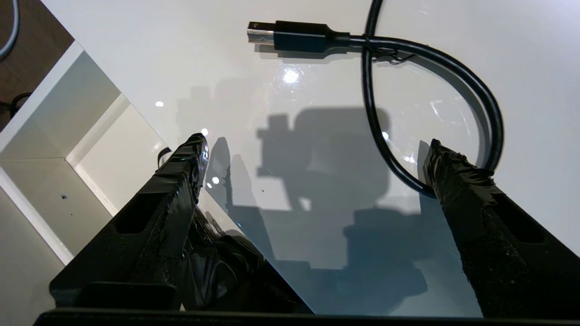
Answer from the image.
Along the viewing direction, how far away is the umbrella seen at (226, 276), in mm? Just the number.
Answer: 234
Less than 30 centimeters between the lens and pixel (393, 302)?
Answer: Yes
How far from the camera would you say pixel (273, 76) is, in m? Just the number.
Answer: 0.148
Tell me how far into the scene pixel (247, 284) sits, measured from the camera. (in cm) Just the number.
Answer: 23.5
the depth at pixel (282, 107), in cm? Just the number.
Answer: 14.8
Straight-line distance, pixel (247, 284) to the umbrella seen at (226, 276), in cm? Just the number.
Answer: 1.7
